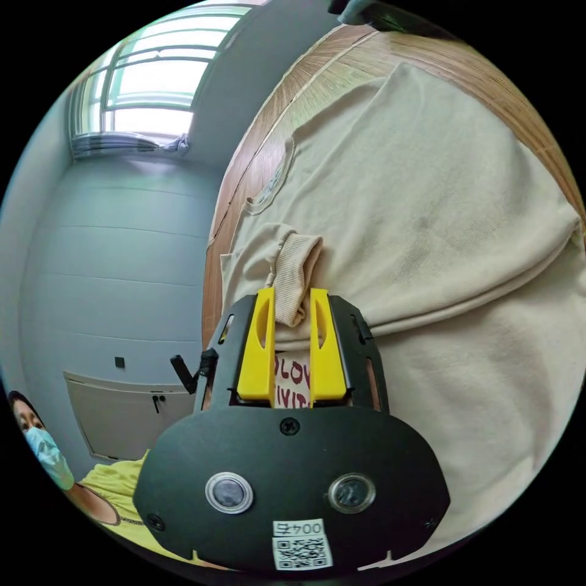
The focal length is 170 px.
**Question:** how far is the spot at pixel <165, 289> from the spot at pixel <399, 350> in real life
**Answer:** Around 213.8 centimeters.

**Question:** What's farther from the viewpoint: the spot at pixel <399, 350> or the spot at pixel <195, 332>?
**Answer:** The spot at pixel <195, 332>.

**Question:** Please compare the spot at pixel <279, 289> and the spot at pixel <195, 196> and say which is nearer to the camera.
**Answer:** The spot at pixel <279, 289>.

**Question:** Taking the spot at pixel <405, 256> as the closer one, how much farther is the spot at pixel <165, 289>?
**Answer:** Around 148.6 centimeters.

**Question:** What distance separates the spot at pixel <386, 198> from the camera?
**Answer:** Around 13.4 centimeters.

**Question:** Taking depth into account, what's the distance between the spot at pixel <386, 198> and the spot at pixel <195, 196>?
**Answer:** Around 248.2 centimeters.

